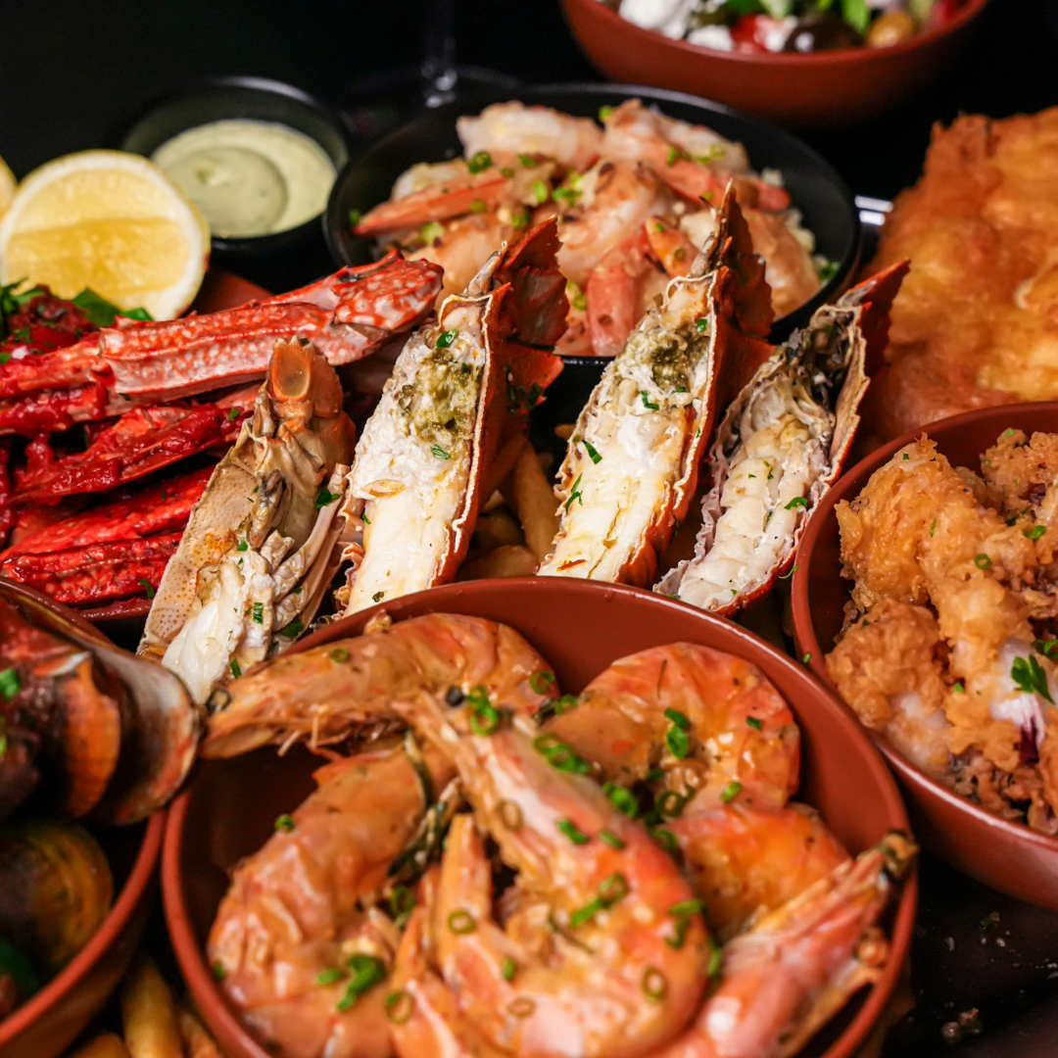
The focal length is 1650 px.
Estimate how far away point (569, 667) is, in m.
0.450
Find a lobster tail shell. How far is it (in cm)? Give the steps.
Location: (817, 461)
Opposite edges: (702, 604), (896, 264)
Size in the image = sqrt((896 - 702)^2 + (604 - 264)^2) = 391 px
True size ≈ 12.0 cm
Distance from the camera = focal length * true size / size in the image = 1650 * 12.0 / 391 = 50.6 cm
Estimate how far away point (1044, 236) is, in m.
0.581
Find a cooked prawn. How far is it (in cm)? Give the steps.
Location: (374, 680)
Opposite edges: (210, 718), (530, 649)
Size in the image = sqrt((530 - 210)^2 + (718 - 649)^2) = 327 px
True size ≈ 8.0 cm
Distance from the camera = focal length * true size / size in the image = 1650 * 8.0 / 327 = 40.4 cm
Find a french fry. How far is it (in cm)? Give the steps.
Location: (533, 503)
Opposite edges: (521, 450), (543, 557)
Size in the image = sqrt((543 - 521)^2 + (557 - 450)^2) = 109 px
True size ≈ 3.4 cm
Distance from the camera = focal length * true size / size in the image = 1650 * 3.4 / 109 = 51.5 cm
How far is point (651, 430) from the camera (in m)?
0.493
